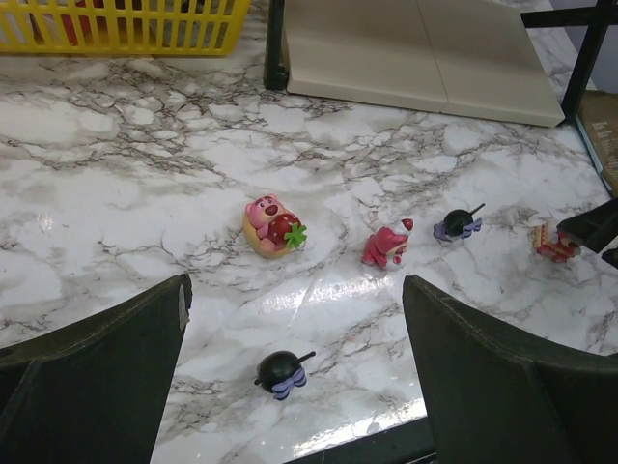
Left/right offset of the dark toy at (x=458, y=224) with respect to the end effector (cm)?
right by 17.2
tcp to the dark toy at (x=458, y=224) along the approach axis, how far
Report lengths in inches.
8.0
